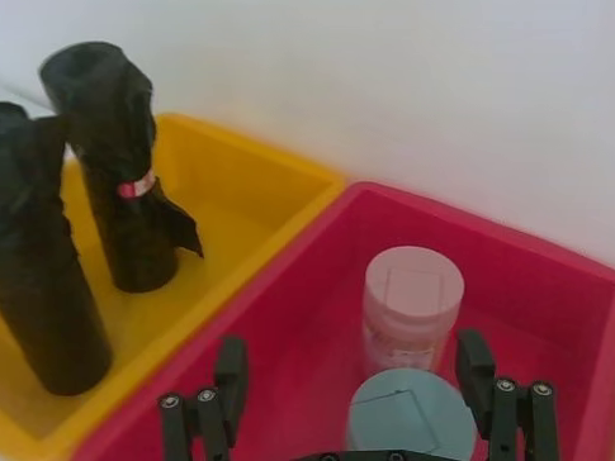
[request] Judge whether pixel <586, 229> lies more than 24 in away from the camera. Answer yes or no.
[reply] No.
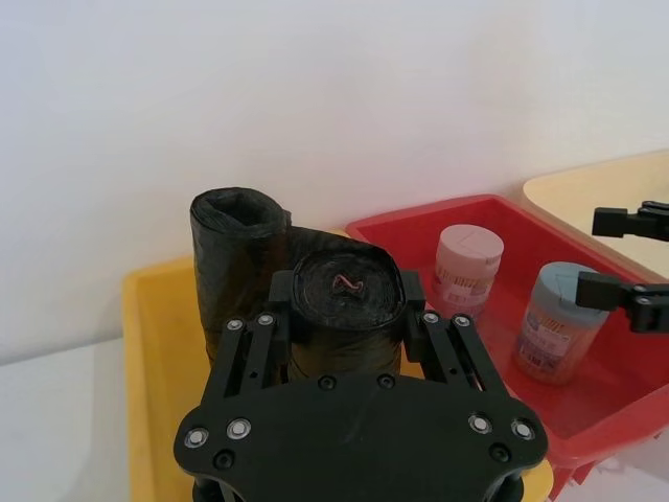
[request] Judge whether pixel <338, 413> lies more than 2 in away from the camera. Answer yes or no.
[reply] Yes.
